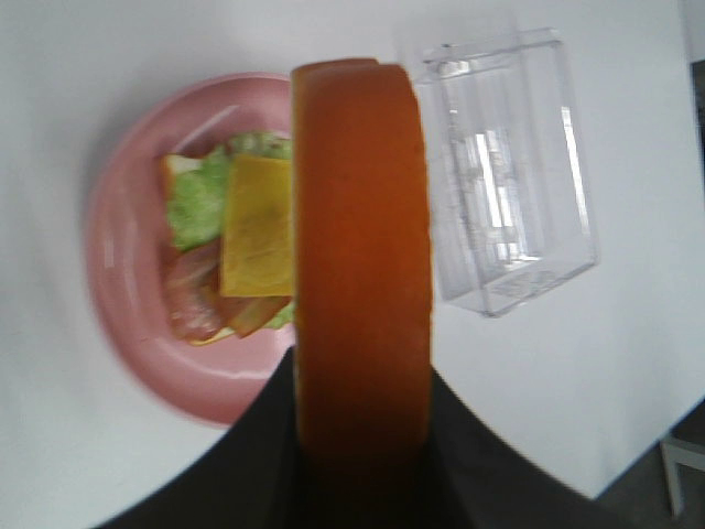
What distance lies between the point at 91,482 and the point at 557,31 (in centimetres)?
49.6

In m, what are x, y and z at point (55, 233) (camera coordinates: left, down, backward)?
(0.156, -0.004, -0.290)

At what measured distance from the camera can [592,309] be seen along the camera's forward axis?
1.757ft

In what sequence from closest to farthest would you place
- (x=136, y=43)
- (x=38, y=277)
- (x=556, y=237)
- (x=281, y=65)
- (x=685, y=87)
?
(x=38, y=277) → (x=136, y=43) → (x=281, y=65) → (x=556, y=237) → (x=685, y=87)

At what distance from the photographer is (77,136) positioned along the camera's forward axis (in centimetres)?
29.6

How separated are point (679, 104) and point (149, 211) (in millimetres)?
576

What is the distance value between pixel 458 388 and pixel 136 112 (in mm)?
314

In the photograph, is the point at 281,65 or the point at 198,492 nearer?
the point at 198,492

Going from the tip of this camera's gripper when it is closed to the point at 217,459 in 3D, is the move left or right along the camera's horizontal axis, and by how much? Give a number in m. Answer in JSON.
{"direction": "left", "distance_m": 0.018}

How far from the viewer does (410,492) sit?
8.5cm

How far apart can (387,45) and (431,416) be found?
0.36 meters

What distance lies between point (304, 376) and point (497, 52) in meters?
0.43

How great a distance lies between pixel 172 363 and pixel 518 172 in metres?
0.32

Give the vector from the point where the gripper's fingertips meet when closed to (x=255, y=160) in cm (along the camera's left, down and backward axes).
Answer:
(5.5, -7.8, -19.4)

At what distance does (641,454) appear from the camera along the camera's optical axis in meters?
0.59

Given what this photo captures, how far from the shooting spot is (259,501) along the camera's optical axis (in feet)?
0.21

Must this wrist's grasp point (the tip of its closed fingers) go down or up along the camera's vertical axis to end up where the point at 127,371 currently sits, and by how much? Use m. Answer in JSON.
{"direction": "down", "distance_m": 0.038}

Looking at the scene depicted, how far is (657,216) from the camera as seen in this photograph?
58.9 centimetres

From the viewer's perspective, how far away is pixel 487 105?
0.45m

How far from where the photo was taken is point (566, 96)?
50.2cm

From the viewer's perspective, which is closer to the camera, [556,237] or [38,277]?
[38,277]

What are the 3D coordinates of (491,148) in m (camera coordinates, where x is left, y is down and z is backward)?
(-0.118, -0.077, -0.456)

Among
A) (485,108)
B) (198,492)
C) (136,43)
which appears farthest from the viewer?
(485,108)

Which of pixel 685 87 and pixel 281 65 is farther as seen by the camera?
pixel 685 87

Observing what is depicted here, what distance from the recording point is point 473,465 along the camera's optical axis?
0.240ft

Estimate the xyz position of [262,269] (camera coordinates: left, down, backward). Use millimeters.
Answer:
(50, 17, -311)

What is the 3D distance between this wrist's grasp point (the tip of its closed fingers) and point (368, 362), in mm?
44
